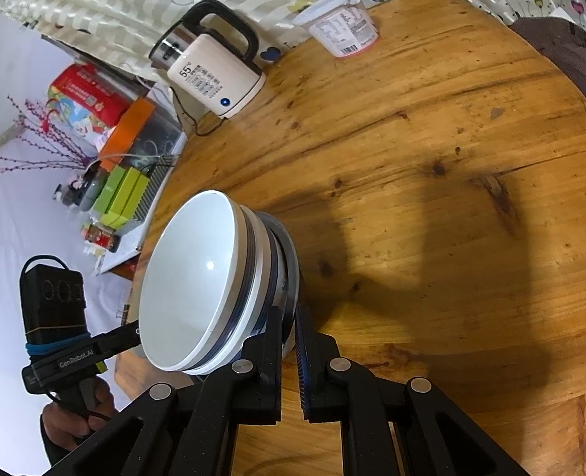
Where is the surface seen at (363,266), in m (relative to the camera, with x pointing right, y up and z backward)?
(0.049, -0.019, -0.176)

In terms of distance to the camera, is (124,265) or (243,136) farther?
(124,265)

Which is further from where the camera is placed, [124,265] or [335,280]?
[124,265]

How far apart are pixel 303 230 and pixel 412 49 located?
0.268 meters

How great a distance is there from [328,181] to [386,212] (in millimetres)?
71

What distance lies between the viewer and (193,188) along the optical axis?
17.92 inches

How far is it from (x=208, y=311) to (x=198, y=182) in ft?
1.166

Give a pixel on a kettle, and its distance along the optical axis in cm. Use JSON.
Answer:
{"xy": [213, 80], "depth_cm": 43.4}

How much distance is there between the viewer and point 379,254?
172 millimetres

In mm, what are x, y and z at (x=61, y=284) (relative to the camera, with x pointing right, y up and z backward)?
(-225, -44, -179)

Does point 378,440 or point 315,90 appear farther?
point 315,90

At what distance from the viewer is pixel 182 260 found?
17.3 cm

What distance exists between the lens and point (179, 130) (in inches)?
32.37

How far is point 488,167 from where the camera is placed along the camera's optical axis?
138 mm

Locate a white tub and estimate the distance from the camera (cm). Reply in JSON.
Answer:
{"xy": [341, 24], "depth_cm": 26.5}

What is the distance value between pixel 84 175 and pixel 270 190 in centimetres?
69.8

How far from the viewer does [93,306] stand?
3.242 ft

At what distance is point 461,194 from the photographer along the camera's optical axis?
147 mm

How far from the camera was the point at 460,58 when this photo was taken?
18.4 cm
